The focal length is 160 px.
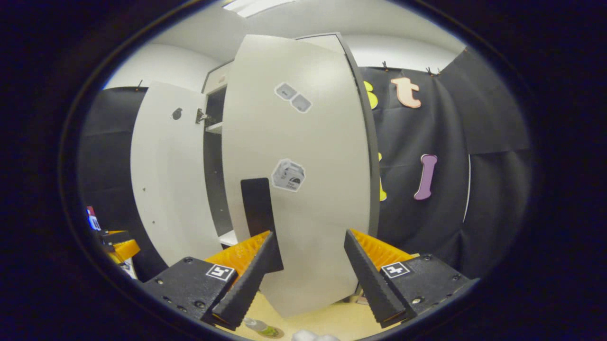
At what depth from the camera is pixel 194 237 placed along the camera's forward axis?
328 millimetres

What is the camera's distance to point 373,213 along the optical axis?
27.4cm

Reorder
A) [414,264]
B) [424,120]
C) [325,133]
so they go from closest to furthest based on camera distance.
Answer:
[414,264], [325,133], [424,120]

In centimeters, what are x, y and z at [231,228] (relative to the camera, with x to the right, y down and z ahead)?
(-28.2, 23.8, 50.3)

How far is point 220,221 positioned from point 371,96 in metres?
1.049

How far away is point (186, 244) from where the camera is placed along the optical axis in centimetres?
28.9

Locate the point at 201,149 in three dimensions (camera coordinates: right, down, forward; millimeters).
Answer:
(-326, -88, 398)

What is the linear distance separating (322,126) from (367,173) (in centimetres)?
12.8

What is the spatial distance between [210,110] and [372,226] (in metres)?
0.619

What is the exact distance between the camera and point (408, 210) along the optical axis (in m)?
0.696

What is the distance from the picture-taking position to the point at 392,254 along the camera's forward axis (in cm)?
8.5

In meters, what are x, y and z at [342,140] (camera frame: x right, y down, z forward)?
(0.068, -0.068, 0.260)

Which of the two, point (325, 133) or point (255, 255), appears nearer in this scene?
point (255, 255)

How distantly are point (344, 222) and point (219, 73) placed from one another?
65.6 cm

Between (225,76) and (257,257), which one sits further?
(225,76)

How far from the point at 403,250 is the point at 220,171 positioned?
1129mm

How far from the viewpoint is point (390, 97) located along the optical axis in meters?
0.690

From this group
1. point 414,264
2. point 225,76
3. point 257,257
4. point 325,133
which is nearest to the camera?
point 414,264

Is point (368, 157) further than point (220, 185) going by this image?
No

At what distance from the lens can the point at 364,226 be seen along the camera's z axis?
0.272 meters

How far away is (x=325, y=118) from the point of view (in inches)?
9.95

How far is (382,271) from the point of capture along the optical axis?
6.5 centimetres

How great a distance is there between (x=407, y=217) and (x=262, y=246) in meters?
0.890
